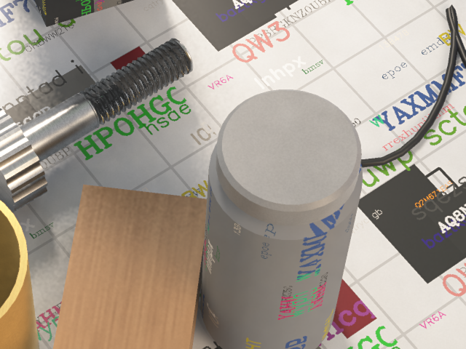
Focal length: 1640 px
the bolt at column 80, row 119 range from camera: 788 mm.
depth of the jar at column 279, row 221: 645 mm.
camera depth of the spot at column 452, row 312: 777 mm.
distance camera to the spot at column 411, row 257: 792 mm.
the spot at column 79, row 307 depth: 726 mm.
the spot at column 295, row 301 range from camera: 699 mm.
